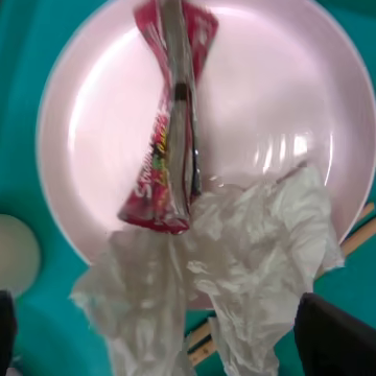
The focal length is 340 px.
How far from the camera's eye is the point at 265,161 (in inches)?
7.95

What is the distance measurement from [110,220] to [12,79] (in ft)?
0.40

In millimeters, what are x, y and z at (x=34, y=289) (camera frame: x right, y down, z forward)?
(-108, 72, 229)

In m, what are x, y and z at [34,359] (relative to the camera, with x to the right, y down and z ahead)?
(-0.110, 0.122, 0.231)

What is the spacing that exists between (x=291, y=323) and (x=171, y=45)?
0.502ft

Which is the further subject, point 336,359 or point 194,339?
point 194,339

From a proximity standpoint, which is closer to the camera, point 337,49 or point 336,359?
point 336,359

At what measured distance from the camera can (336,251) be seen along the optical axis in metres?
0.18

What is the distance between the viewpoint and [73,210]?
0.21 m

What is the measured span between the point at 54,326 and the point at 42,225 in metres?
0.07

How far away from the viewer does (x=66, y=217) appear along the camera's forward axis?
20.5cm

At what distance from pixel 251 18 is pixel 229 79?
0.04 meters

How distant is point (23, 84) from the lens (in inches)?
8.80

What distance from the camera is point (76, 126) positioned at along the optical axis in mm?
216

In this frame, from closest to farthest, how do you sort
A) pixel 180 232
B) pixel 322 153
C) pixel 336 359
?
pixel 336 359 → pixel 180 232 → pixel 322 153

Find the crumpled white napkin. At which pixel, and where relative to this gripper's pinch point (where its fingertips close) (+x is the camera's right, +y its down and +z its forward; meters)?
(241, 260), offset (0.037, 0.003, 0.083)

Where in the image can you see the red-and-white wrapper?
[167,157]

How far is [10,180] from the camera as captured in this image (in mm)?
228

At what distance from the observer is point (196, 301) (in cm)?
18.3
